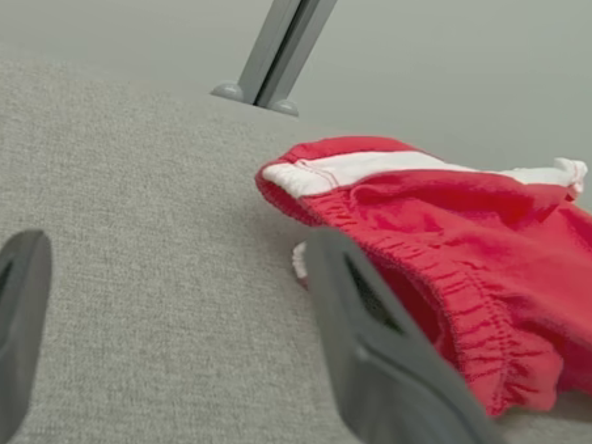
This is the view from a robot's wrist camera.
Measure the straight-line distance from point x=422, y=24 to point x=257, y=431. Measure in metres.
Roughly 0.638 m

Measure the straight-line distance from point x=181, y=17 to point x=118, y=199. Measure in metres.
Roughly 0.470 m

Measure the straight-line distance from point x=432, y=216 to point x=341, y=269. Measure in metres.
Roughly 0.175 m

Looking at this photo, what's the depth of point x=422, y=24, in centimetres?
Roughly 74.5 cm

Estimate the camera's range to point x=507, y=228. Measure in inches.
Roughly 12.2 in

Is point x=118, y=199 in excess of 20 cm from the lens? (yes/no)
Yes

